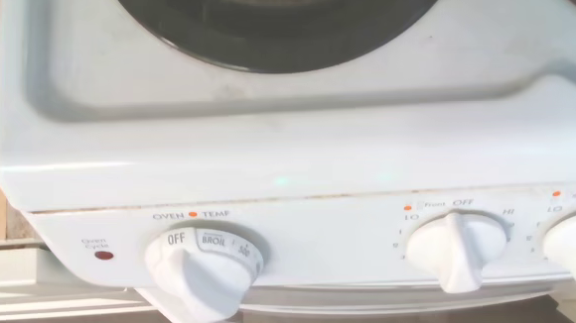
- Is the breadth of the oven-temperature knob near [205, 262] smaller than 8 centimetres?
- yes
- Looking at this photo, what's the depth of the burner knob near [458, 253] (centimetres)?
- approx. 28.7 centimetres
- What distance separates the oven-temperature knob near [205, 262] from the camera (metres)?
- approx. 0.294 metres
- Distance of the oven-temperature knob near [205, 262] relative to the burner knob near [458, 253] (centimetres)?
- approx. 12.3 centimetres
